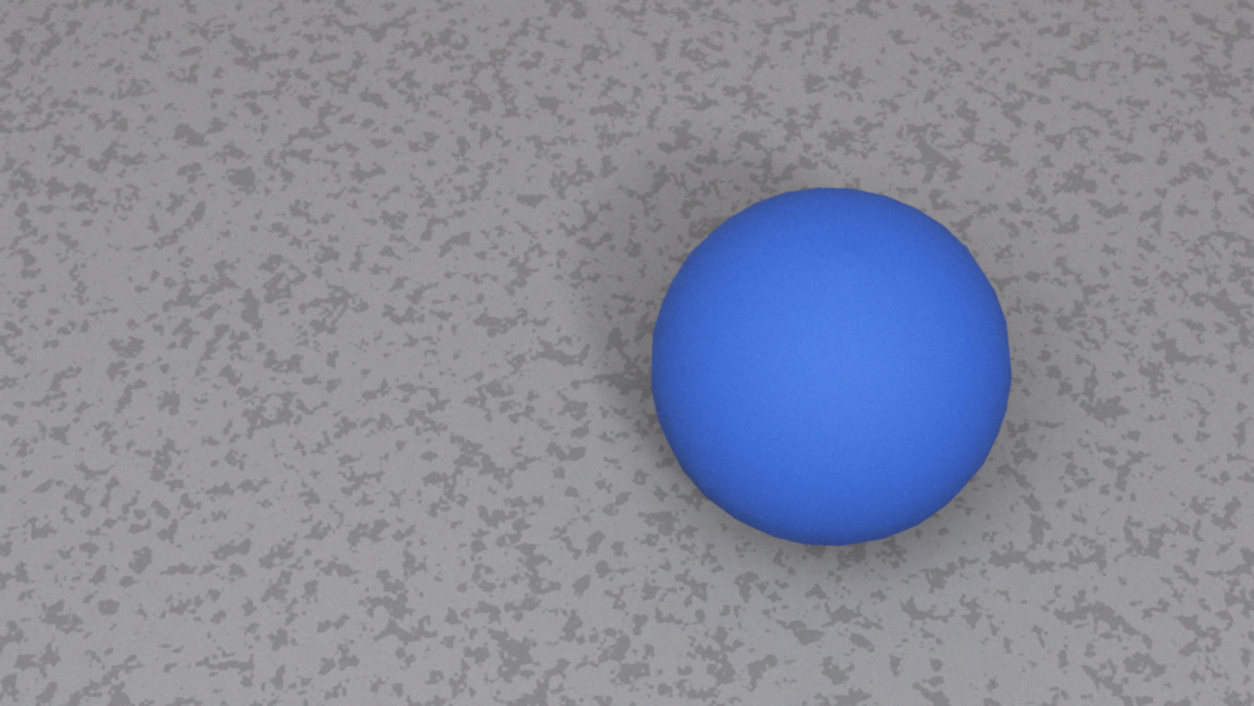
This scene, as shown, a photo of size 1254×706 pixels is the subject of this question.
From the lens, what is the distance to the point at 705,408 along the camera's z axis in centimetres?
27.3

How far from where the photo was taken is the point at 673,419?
28.1 centimetres

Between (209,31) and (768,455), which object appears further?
(209,31)

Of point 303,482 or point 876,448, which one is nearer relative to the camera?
point 876,448

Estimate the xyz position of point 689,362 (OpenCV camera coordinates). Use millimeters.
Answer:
(9, 1, 274)

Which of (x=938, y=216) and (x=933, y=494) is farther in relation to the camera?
(x=938, y=216)

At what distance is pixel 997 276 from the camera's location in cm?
33.6

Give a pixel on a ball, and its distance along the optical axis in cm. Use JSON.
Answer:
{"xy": [830, 366], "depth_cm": 26.3}

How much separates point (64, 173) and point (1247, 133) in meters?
0.23

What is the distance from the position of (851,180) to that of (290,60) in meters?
0.11

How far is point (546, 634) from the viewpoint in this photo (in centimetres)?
29.6

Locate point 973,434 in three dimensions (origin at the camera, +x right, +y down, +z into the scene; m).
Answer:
(0.052, 0.012, 0.273)

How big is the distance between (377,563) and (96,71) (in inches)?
4.97

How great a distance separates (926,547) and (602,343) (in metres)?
0.07

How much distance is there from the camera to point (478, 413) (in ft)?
1.05

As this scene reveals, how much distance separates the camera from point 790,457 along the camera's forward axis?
0.877 feet

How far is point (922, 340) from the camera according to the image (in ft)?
0.87

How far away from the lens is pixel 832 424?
26.4 cm
